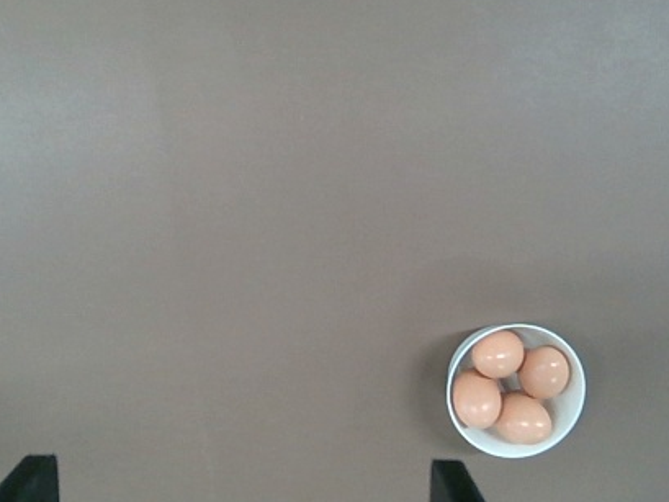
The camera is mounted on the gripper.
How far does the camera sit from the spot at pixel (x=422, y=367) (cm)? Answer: ~58.9 cm
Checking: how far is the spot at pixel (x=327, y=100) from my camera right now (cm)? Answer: ~55.4 cm
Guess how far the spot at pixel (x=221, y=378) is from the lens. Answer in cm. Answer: ~58.1 cm
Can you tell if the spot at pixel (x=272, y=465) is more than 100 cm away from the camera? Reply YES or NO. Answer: NO
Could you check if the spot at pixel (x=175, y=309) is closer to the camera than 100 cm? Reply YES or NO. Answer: YES
